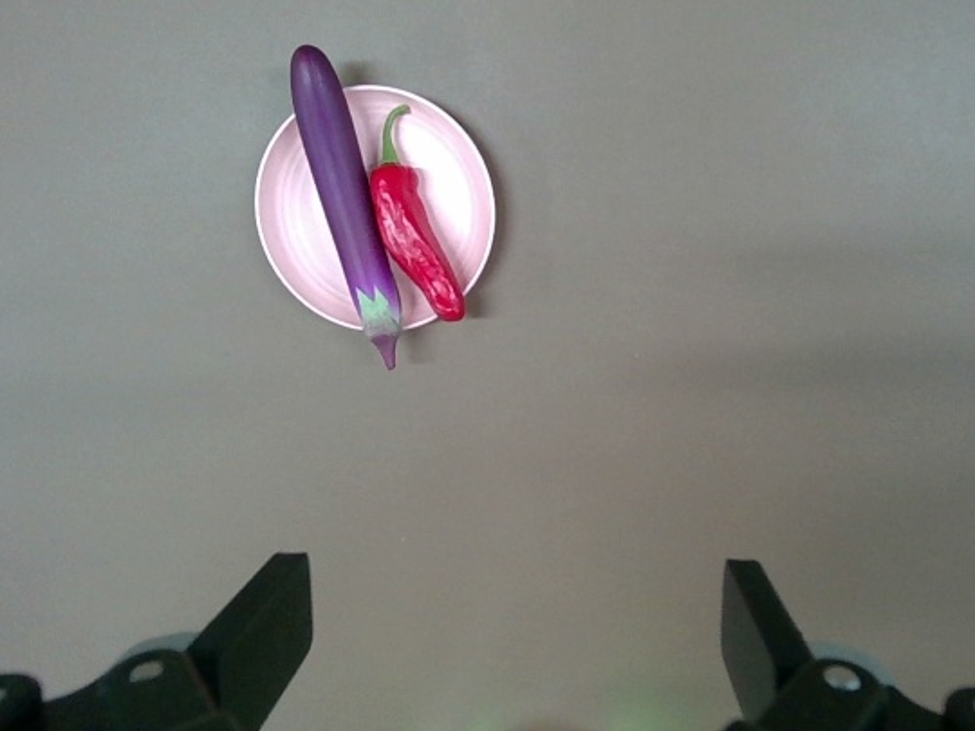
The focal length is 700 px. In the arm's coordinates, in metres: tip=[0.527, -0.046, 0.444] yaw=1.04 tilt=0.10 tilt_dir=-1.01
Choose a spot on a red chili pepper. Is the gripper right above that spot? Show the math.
Red chili pepper: pixel (405, 228)
Going straight down, the gripper lands at: (573, 316)
Gap right in the image ≈ -0.127 m
Gap up in the image ≈ 0.080 m
Image right, in the arm's axes = (cos(yaw), sin(yaw)) = (cos(1.04), sin(1.04)) = (0.506, 0.862)
Image up, in the arm's axes = (-sin(yaw), cos(yaw)) = (-0.862, 0.506)
Move = gap right × image right + gap up × image up = -0.127 × (0.506, 0.862) + 0.080 × (-0.862, 0.506) = (-0.133, -0.069) m
New position = tip + move = (0.527, -0.046) + (-0.133, -0.069) = (0.394, -0.115) m
Distance to move = √((-0.133)² + (-0.069)²) = 0.150 m
Lined up (within 0.02 m)? 0.150 ≥ 0.02, so no
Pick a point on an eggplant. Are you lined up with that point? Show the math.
Eggplant: pixel (329, 139)
Going straight down, the gripper lands at: (573, 316)
Gap right in the image ≈ -0.177 m
Gap up in the image ≈ 0.147 m
Image right, in the arm's axes = (cos(yaw), sin(yaw)) = (cos(1.04), sin(1.04)) = (0.506, 0.862)
Image up, in the arm's axes = (-sin(yaw), cos(yaw)) = (-0.862, 0.506)
Move = gap right × image right + gap up × image up = -0.177 × (0.506, 0.862) + 0.147 × (-0.862, 0.506) = (-0.216, -0.078) m
New position = tip + move = (0.527, -0.046) + (-0.216, -0.078) = (0.311, -0.124) m
Distance to move = √((-0.216)² + (-0.078)²) = 0.230 m
Lined up (within 0.02 m)? 0.230 ≥ 0.02, so no
